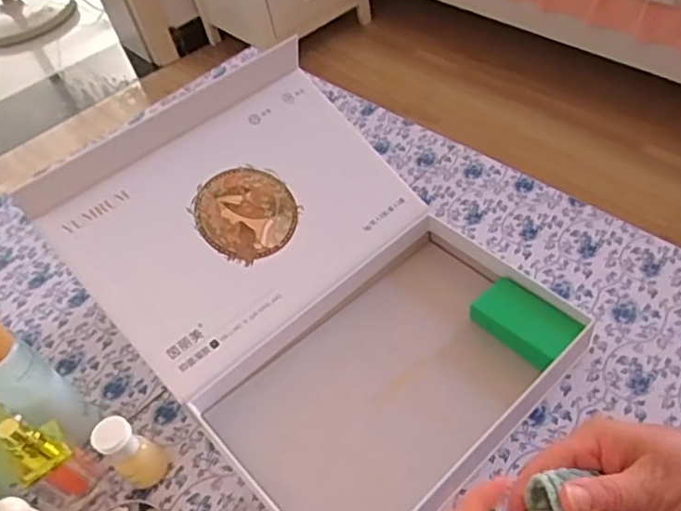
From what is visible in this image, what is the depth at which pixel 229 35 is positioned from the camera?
2.17 metres

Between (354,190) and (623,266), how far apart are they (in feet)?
0.90

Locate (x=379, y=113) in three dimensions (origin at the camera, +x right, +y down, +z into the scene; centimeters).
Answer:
(5.2, -18.3, 77.9)

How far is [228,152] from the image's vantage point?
58.1 cm

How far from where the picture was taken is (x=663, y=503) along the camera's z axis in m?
0.26

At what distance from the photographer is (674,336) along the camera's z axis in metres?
0.50

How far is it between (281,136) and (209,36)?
5.786 feet

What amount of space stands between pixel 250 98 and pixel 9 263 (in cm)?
33.4

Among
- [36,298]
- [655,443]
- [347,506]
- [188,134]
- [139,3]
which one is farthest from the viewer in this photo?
[139,3]

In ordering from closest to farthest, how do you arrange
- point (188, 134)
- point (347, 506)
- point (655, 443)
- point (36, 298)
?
point (655, 443)
point (347, 506)
point (188, 134)
point (36, 298)

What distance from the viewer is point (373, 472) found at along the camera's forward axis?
1.508 ft

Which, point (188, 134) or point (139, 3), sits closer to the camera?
point (188, 134)

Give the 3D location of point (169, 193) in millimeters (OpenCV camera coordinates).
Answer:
(-150, -55, 556)

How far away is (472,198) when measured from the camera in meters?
0.65

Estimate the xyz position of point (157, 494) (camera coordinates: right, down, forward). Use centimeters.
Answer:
(-14.4, 19.1, 49.1)

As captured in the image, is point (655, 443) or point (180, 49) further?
point (180, 49)

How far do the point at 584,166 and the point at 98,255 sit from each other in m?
1.36

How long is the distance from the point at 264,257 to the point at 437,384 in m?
0.19

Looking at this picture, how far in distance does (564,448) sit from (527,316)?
0.23m

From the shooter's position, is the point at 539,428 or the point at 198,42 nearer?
the point at 539,428

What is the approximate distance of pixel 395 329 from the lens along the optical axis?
21.52 inches

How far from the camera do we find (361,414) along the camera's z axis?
1.635 feet

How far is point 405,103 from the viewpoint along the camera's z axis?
1.84 meters
